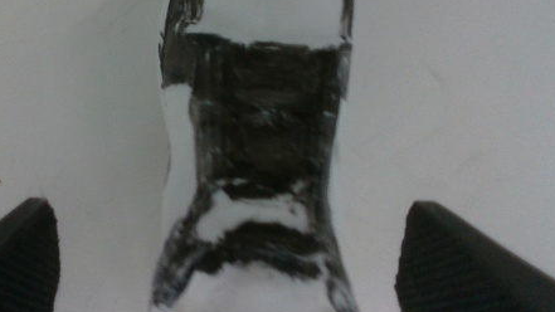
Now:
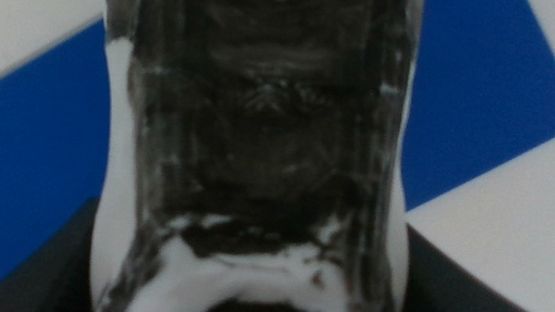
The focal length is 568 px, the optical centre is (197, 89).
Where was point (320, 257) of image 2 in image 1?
moved
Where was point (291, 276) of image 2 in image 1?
moved
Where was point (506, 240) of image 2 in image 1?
out of view
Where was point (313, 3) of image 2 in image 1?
moved
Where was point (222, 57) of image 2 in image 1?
moved
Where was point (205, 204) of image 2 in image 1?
moved
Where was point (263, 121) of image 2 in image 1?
moved
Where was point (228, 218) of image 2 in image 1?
moved
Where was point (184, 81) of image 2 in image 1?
moved
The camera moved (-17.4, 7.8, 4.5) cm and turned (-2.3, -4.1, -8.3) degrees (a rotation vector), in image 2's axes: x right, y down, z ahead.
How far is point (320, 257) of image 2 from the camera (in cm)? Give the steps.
In image 1: it moved, so can't triangulate
Depth by eye ≈ 7.8 cm
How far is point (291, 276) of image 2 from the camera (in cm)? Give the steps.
In image 1: it moved, so can't triangulate
Depth by eye ≈ 7.8 cm
